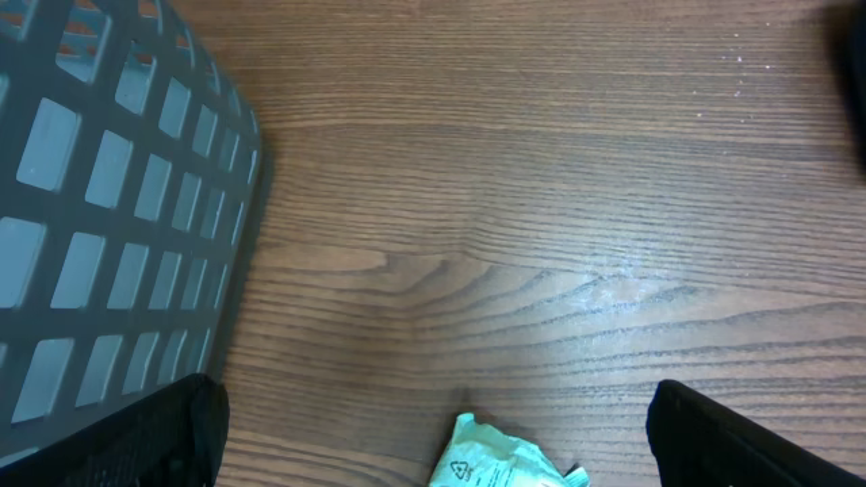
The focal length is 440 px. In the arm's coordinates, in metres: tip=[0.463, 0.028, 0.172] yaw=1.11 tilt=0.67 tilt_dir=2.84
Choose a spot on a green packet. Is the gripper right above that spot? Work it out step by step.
Green packet: at (489, 459)
Where the gripper would land: (466, 358)
Offset right in the picture ≈ 0.012 m
Offset up in the picture ≈ -0.050 m
Picture right, in the arm's axes = (cos(yaw), sin(yaw)) = (cos(1.11), sin(1.11)) = (0.445, 0.896)
Picture up, in the arm's axes = (-sin(yaw), cos(yaw)) = (-0.896, 0.445)
Move = offset right · picture right + offset up · picture up = 0.012 · (0.445, 0.896) + (-0.050) · (-0.896, 0.445) = (0.050, -0.011) m
Target = tip + move = (0.463, 0.028) + (0.050, -0.011) = (0.513, 0.017) m
Length of the move = √(0.050² + (-0.011)²) = 0.051 m
Lined up (within 0.02 m)? 0.051 ≥ 0.02, so no
